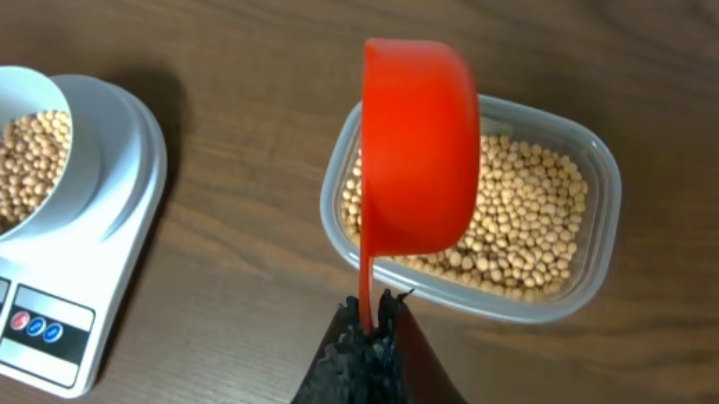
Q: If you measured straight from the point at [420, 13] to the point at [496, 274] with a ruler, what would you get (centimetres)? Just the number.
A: 22.2
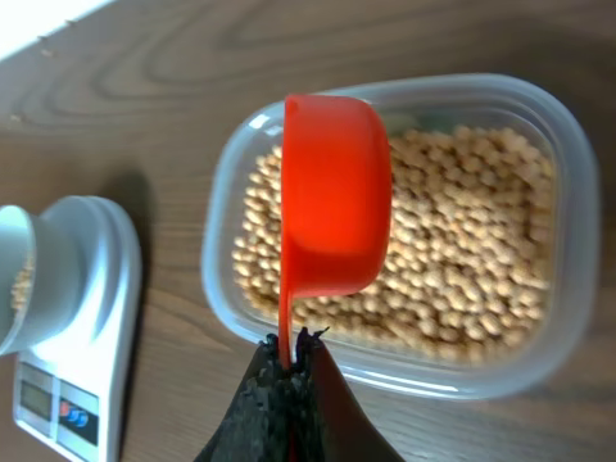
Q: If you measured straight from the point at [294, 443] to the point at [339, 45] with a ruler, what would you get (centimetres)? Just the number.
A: 27.0
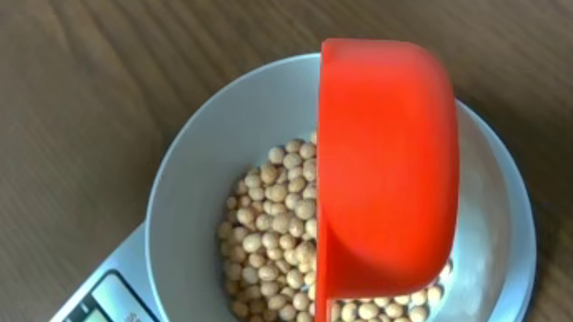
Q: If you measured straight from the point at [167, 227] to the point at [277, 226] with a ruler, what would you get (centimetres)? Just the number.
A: 4.2
